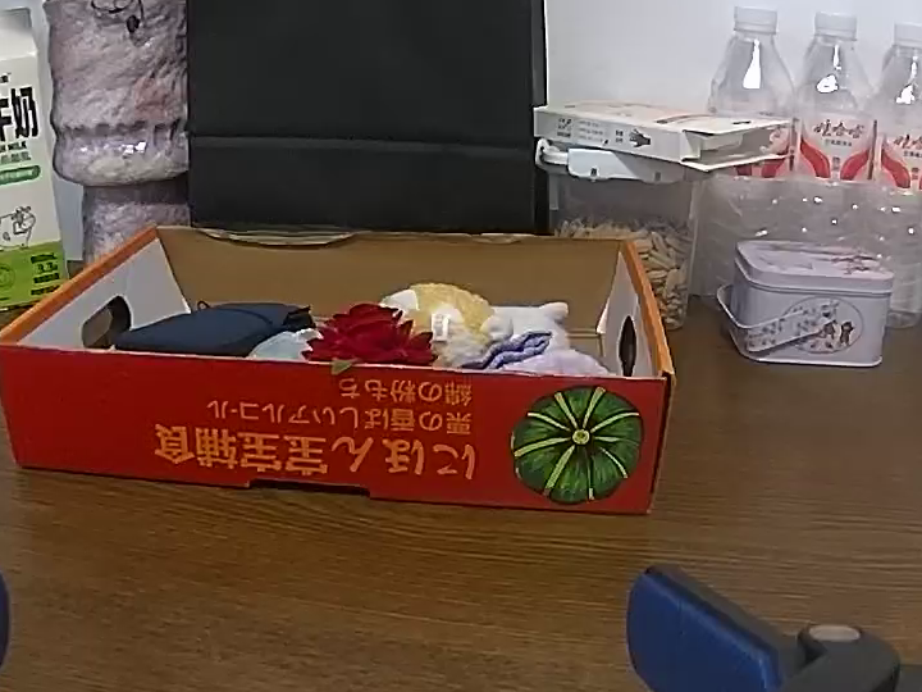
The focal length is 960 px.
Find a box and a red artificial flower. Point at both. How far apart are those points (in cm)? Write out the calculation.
Box: at (386, 431), depth ≈ 43.4 cm
Red artificial flower: at (372, 332), depth ≈ 43.9 cm
Offset across the image ≈ 4.5 cm
Depth offset = 43.9 - 43.4 = 0.5 cm
Distance = √(offset across the image² + depth offset²) = √(4.5² + 0.5²) = 4.5 cm
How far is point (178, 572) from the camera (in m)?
0.405
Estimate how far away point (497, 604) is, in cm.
37.3
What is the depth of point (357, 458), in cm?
44.3
